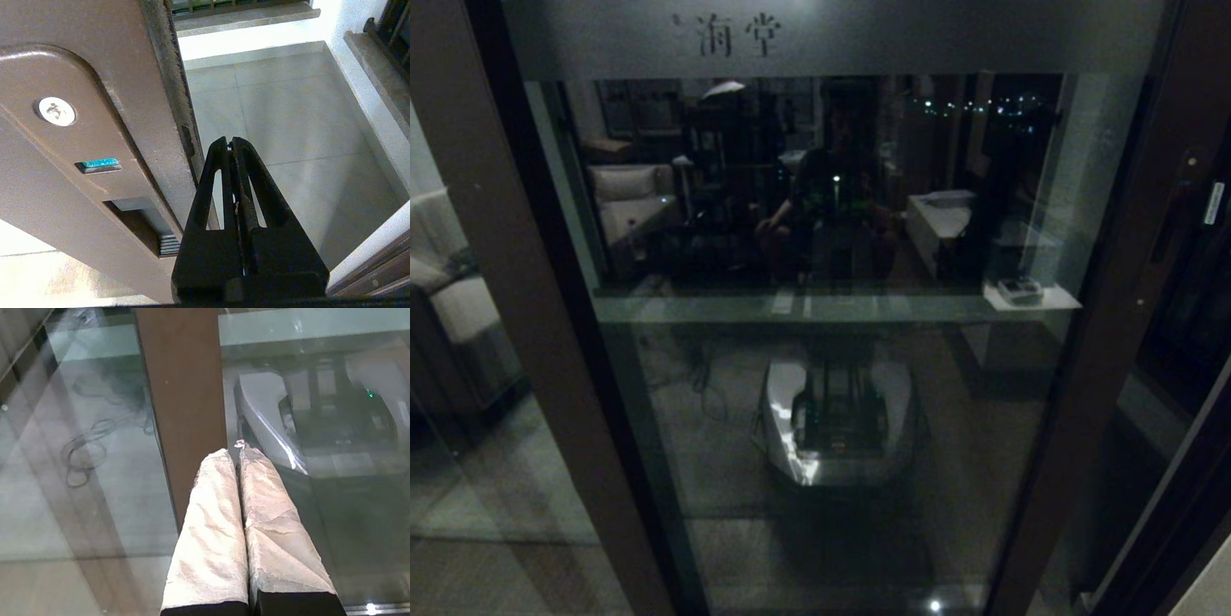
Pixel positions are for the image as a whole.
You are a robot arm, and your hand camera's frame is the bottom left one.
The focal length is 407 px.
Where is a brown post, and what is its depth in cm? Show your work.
Pixel: (179, 367)
Endpoints: (149, 391), (222, 376)
Apparent size = √((222 − 149)² + (391 − 376)²) = 75 px
Physical size ≈ 8.7 cm
Depth = focal length × physical size ÷ apparent size = 407 × 8.7 ÷ 75 = 47.2 cm
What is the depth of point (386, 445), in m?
0.59
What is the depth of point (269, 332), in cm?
47.2
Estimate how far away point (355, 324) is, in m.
0.47
